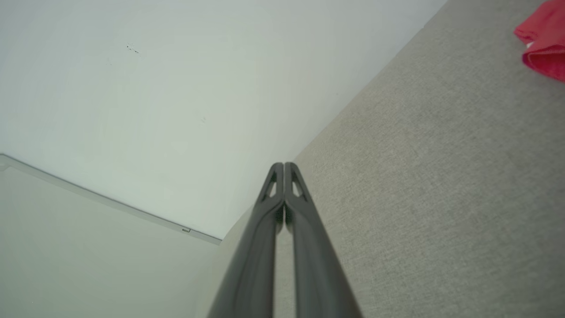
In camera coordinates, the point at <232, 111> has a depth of 0.677 meters.
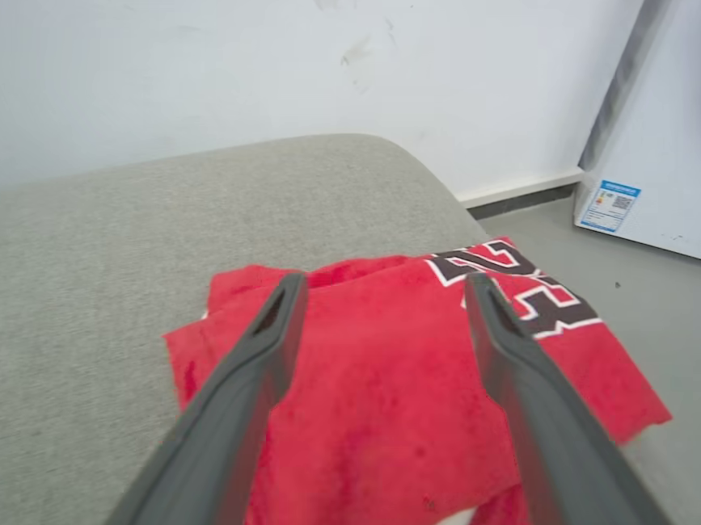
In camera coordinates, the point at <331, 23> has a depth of 0.515 meters.
